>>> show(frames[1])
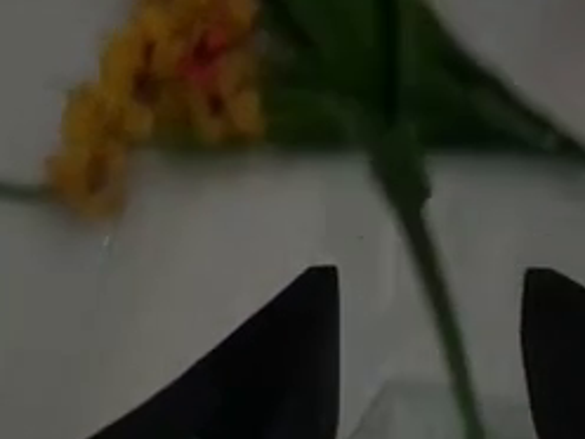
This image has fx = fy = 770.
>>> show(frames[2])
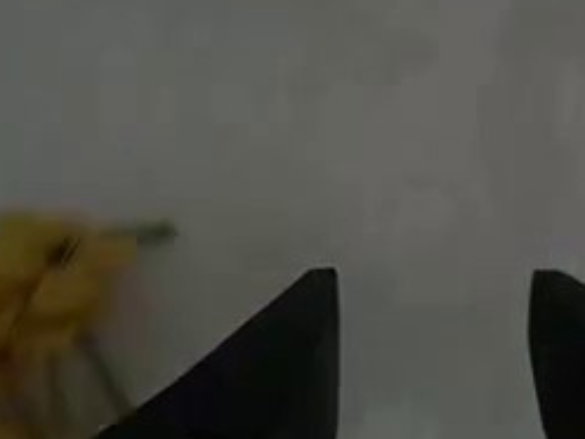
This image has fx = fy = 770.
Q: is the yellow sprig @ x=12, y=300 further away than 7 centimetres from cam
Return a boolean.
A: True
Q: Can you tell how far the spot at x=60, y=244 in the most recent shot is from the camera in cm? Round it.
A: Its depth is about 19 centimetres.
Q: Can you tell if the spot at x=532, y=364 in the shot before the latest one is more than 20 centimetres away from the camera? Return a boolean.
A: False
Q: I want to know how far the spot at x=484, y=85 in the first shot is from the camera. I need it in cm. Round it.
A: Maybe 34 centimetres.
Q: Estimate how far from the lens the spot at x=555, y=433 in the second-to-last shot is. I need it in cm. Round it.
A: The spot at x=555, y=433 in the second-to-last shot sits about 9 centimetres away.
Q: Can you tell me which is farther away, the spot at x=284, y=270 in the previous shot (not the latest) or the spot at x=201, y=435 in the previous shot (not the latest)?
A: Farther: the spot at x=284, y=270 in the previous shot (not the latest)
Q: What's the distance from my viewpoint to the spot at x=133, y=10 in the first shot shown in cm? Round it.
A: The camera is 36 centimetres from the spot at x=133, y=10 in the first shot shown.
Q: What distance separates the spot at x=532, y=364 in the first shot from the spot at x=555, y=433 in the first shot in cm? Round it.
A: Roughly 1 centimetre in a straight line.
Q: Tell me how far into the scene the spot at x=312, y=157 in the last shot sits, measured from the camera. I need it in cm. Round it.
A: Estimated at 22 centimetres.
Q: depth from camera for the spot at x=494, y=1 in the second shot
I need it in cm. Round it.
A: Its depth is about 22 centimetres.
